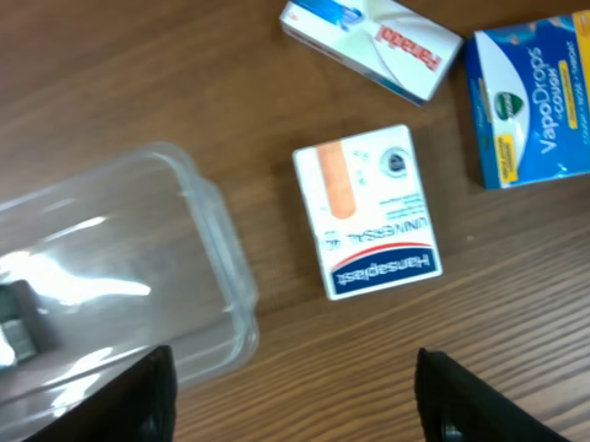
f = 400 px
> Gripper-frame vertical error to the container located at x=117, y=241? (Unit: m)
0.075 m down.
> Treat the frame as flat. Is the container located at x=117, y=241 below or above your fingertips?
Above.
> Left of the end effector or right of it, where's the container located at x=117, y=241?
Left.
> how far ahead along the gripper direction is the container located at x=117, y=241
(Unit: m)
Around 0.207 m.
